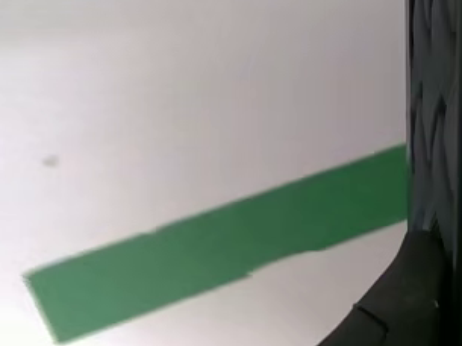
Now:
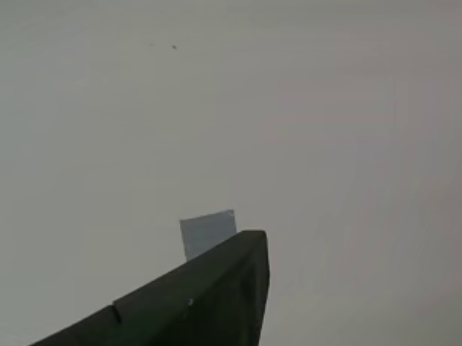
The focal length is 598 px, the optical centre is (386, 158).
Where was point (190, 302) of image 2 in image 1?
on the gripper
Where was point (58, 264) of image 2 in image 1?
out of view
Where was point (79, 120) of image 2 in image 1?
out of view
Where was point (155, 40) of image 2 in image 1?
out of view
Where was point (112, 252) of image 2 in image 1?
out of view
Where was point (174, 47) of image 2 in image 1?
out of view
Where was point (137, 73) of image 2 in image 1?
out of view
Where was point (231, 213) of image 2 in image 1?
out of view
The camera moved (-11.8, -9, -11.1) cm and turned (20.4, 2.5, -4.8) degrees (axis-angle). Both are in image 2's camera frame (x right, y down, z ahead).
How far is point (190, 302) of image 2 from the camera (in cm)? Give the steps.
Match in image 1: it moves with the camera, so can't triangulate
Estimated depth ≈ 7.4 cm
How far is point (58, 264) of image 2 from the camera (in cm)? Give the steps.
Match in image 1: out of view, so can't triangulate
Estimated depth ≈ 24.0 cm
